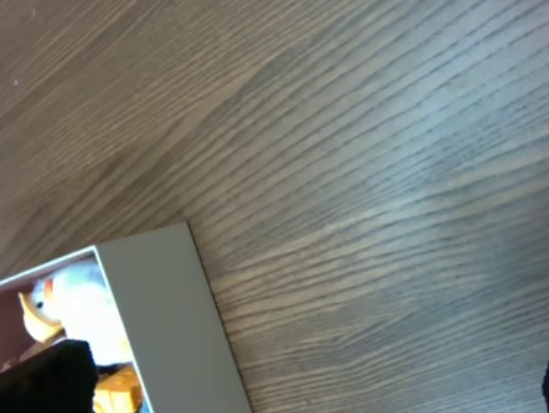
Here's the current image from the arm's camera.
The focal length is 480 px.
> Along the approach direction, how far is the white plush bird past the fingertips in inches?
7.8 inches
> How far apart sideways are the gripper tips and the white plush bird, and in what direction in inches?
Left 6.9 inches
